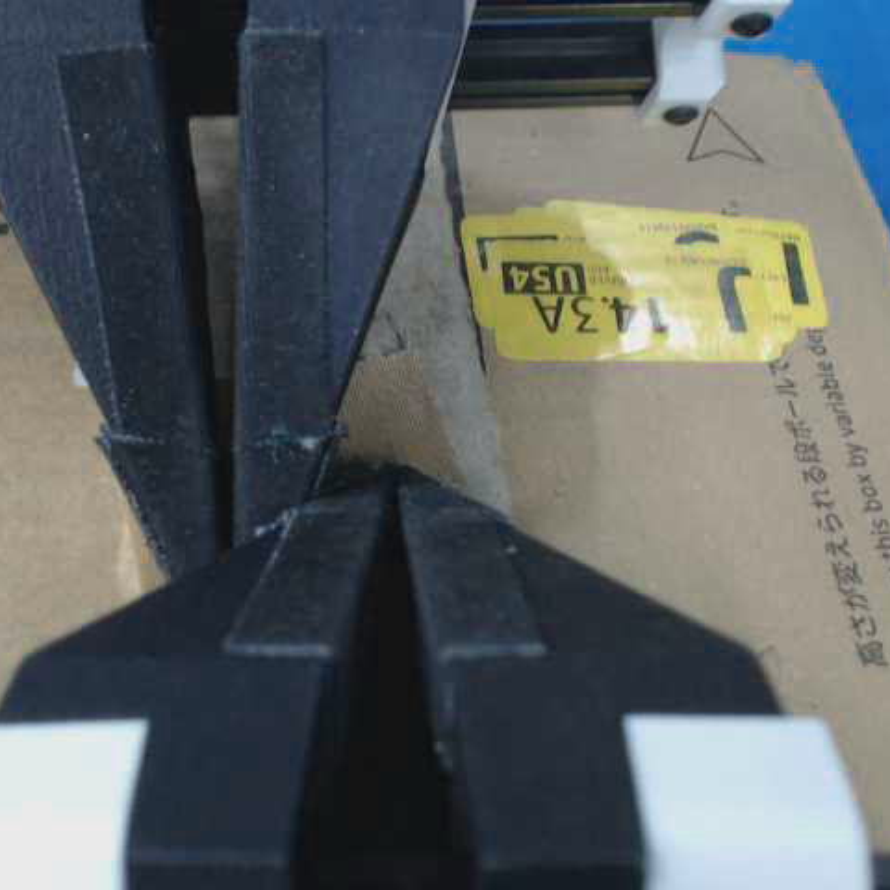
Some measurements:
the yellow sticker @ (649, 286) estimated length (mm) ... 61
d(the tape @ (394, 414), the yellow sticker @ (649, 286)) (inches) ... 2
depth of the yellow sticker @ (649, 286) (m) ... 0.20
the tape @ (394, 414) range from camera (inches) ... 7
